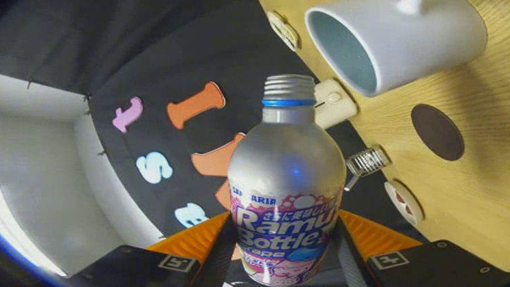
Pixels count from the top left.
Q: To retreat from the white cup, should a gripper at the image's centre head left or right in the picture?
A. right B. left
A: B.
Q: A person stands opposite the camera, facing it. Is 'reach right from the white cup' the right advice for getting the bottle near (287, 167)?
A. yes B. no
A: A.
